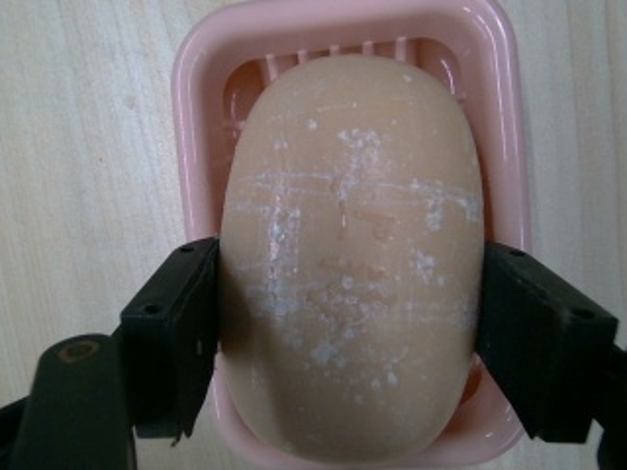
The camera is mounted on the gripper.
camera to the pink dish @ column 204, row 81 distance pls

The depth is 10.6 cm.

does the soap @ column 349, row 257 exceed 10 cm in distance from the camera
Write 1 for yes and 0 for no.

0

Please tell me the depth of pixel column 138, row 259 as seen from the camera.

14.5 cm or so.

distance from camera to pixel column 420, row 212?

About 7.5 cm.

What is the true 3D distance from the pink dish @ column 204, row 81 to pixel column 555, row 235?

It's about 11.4 cm.

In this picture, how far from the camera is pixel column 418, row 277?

Looks like 7.5 cm.

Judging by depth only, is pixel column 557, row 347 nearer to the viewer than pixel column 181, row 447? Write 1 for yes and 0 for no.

1

